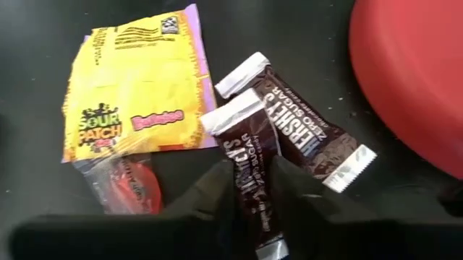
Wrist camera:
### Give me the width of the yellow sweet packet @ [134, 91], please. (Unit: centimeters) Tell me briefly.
The yellow sweet packet @ [134, 91] measures 7.5 cm across.

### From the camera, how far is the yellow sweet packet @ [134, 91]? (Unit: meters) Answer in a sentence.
Looking through the camera, the yellow sweet packet @ [134, 91] is about 0.115 m away.

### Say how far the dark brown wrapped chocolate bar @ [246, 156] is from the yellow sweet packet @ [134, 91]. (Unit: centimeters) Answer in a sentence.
Going straight from the dark brown wrapped chocolate bar @ [246, 156] to the yellow sweet packet @ [134, 91] covers 6.4 cm.

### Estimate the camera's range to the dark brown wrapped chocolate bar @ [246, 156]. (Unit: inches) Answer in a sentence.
The z-distance from the camera to the dark brown wrapped chocolate bar @ [246, 156] is 4.0 in.

